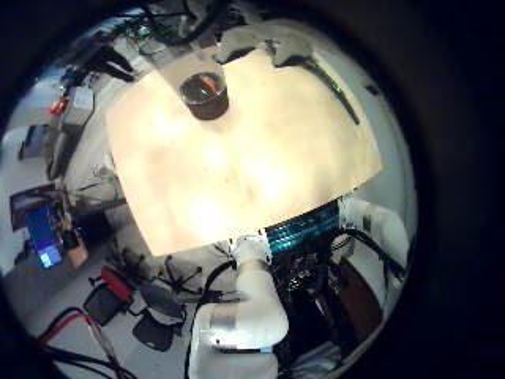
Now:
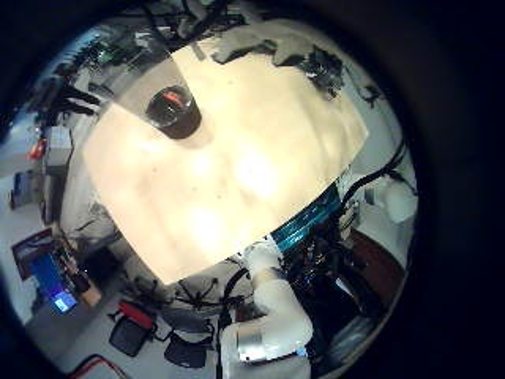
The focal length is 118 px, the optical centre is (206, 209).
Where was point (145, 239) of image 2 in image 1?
[147, 207]
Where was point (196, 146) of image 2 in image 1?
[217, 130]
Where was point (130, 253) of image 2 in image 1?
[124, 223]
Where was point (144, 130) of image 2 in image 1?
[172, 104]
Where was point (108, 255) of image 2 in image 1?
[103, 220]
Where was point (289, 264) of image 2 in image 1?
[276, 266]
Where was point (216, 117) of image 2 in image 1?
[242, 110]
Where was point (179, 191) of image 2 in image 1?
[190, 169]
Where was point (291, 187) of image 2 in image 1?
[295, 191]
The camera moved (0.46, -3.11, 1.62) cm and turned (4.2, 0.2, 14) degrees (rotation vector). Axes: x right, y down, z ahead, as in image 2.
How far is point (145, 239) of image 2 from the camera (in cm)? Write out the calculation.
In image 1: (147, 207)
Lens distortion: small
Corrected for the turn = (147, 207) rotated by (-4.2, -0.2, -14) degrees = (148, 230)
Disparity in y = 230 - 239 = -9 px, too small to triangulate
Depth ≈ 39.4 cm
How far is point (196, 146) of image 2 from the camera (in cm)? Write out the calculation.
In image 1: (217, 130)
Lens distortion: too large to triangulate
Depth ≈ 30.0 cm
